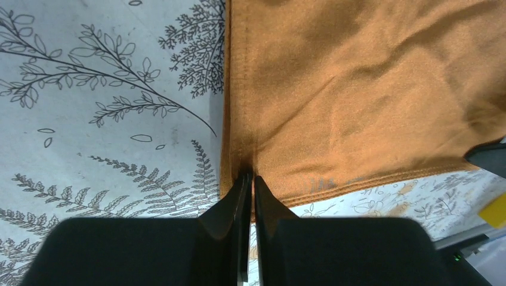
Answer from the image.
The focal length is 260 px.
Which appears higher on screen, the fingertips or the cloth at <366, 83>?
the cloth at <366, 83>
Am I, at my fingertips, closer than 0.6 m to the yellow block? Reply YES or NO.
YES
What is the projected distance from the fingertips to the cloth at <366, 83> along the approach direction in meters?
0.031
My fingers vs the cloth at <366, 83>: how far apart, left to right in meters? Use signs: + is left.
-0.061
